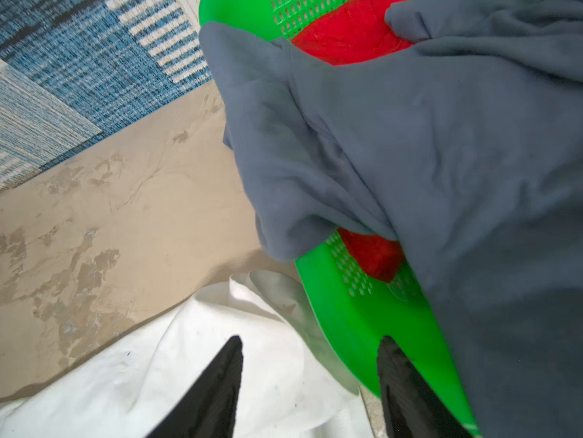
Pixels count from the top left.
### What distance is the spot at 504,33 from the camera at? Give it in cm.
14.2 cm

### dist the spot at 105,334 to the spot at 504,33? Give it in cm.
41.7 cm

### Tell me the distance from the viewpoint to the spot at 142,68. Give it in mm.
353 mm

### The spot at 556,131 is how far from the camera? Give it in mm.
108 mm

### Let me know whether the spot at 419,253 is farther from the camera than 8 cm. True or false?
true

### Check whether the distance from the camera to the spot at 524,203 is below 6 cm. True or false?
false

